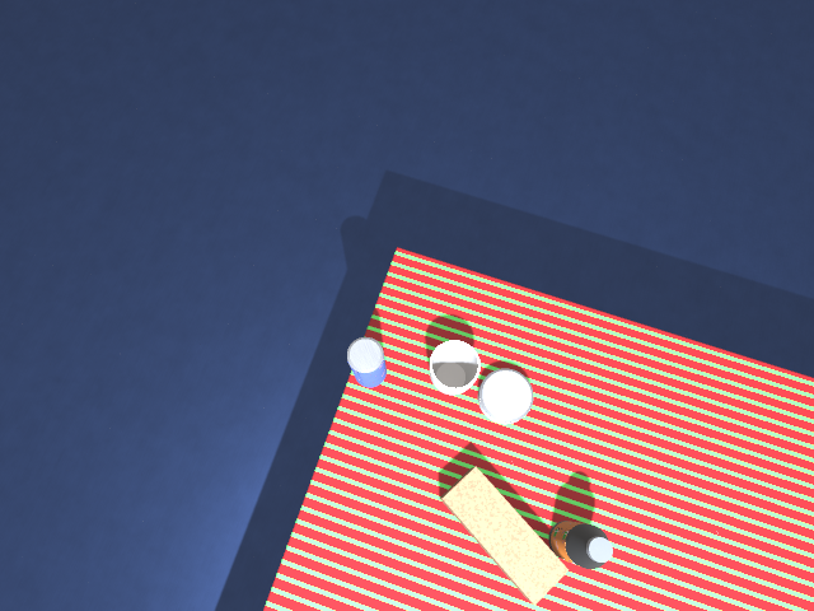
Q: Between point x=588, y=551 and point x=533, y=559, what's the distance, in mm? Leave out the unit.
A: 105
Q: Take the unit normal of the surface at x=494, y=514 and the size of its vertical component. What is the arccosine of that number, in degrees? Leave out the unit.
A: 0
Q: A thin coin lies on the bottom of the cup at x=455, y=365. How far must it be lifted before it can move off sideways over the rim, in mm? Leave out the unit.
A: 96
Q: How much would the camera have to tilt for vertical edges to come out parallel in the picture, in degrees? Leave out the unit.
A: 73
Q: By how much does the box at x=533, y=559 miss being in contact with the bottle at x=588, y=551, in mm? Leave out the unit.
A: 8
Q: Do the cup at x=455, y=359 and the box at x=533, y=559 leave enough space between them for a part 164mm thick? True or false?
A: False
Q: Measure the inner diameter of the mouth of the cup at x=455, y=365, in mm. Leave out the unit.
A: 68
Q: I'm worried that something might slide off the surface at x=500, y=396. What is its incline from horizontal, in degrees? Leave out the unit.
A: 0
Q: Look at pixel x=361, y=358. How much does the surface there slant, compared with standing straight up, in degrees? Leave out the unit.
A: 90
